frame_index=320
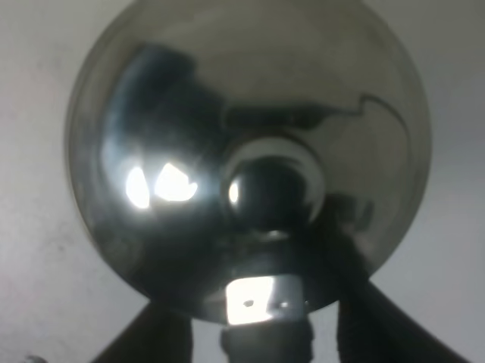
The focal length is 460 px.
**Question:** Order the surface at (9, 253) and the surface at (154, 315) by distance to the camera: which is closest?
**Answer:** Pretty sure it's the surface at (154, 315).

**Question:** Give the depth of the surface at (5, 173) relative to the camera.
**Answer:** The surface at (5, 173) sits about 17.8 centimetres away.

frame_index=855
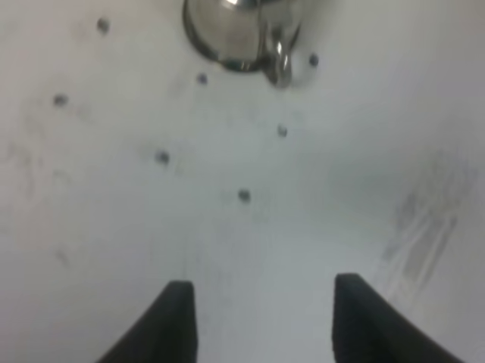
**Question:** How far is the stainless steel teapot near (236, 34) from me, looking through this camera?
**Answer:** Around 36.3 centimetres.

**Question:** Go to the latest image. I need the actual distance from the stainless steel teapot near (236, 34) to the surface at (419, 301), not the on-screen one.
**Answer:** Straight line: 25.5 centimetres.

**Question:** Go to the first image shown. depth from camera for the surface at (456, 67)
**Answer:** 18.7 centimetres or so.

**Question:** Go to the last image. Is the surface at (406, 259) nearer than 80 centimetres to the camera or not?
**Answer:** Yes

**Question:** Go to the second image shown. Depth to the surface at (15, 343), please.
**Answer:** It's about 33.0 centimetres away.

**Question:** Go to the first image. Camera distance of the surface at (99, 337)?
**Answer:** Somewhere near 20.1 centimetres.

